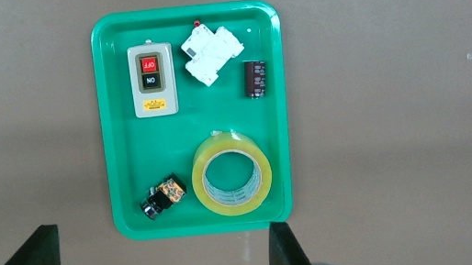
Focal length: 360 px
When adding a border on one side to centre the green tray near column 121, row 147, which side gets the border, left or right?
left
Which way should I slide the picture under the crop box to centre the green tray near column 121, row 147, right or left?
right
